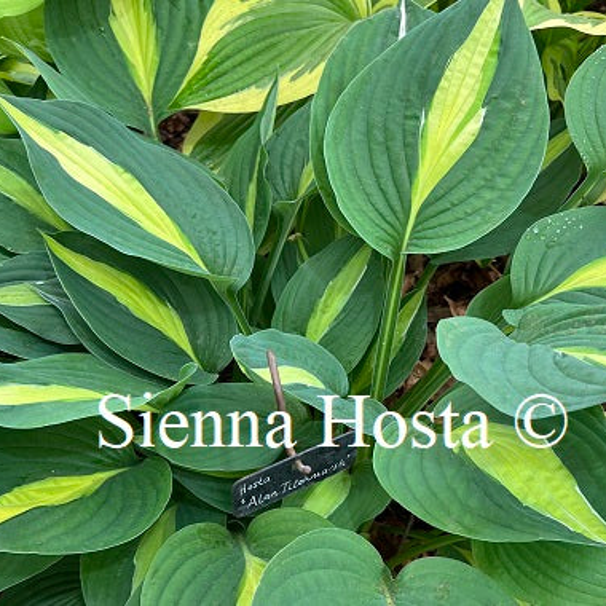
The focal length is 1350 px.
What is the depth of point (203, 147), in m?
1.019
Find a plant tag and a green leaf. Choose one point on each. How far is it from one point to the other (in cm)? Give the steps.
Plant tag: pixel (291, 476), depth ≈ 77.1 cm
Green leaf: pixel (595, 353), depth ≈ 69.5 cm
Gap across the image ≈ 17.6 cm
Depth gap = 77.1 - 69.5 = 7.6 cm
Total distance = sqrt(gap across the image^2 + depth gap^2) = sqrt(17.6^2 + 7.6^2) = 19.2 cm
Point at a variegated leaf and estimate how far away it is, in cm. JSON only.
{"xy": [133, 190], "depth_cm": 80.0}
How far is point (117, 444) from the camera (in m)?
0.810
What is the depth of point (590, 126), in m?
0.815
